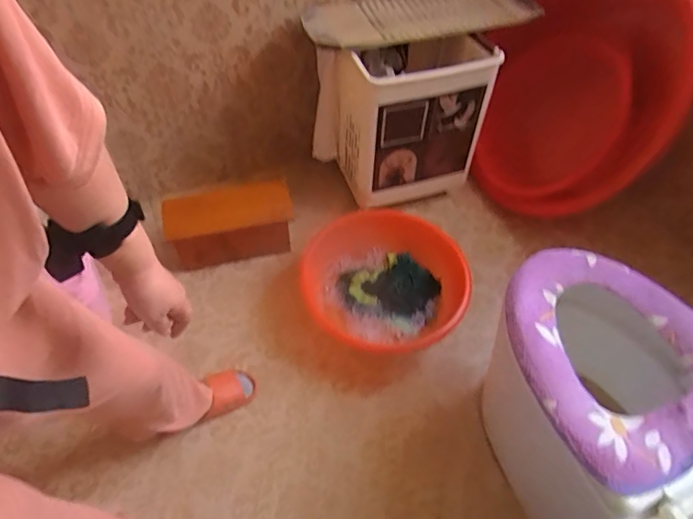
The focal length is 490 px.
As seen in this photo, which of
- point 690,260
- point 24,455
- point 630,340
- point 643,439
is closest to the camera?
point 643,439

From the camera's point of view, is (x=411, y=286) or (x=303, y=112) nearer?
(x=411, y=286)

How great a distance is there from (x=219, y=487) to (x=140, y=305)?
69.4 cm

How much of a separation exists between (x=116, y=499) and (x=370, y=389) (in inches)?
23.72

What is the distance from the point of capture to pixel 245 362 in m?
1.240

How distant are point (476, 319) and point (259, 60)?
37.17 inches

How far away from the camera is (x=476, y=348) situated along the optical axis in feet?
4.106

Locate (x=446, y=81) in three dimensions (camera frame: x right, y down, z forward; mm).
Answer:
(263, -464, 1272)

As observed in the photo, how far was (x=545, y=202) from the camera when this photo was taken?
5.003 ft

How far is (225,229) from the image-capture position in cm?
127.9

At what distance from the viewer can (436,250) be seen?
4.424 feet

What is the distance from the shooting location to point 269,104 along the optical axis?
1.532 meters

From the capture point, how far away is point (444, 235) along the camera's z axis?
133.2 centimetres

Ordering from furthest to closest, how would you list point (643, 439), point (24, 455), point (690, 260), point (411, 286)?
point (690, 260) > point (411, 286) > point (24, 455) > point (643, 439)

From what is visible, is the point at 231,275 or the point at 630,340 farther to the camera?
the point at 231,275

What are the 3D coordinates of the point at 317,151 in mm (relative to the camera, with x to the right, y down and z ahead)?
(-91, -343, 1547)

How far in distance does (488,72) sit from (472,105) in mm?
92

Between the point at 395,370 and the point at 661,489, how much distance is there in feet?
2.123

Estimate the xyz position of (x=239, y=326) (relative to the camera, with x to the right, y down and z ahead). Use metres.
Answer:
(-0.289, 0.179, 1.308)

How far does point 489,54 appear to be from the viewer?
130.3 centimetres

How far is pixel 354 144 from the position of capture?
137.4cm

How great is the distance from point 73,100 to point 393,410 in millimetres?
1020

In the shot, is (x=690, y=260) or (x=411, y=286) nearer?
(x=411, y=286)
